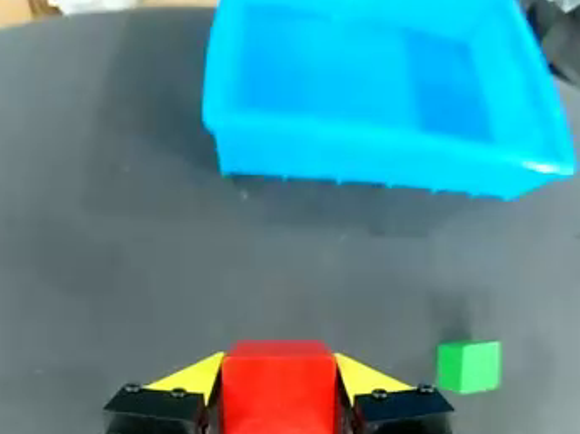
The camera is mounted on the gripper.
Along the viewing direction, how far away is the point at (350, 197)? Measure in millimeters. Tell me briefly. Along the camera's viewing axis, the point at (350, 197) is 223 mm out.
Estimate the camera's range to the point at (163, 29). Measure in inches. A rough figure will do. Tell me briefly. The point at (163, 29) lies at roughly 9 in from the camera.
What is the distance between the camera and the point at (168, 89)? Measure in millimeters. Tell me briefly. The distance between the lens and the point at (168, 89) is 225 mm.
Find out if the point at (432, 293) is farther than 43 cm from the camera no
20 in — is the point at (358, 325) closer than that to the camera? yes
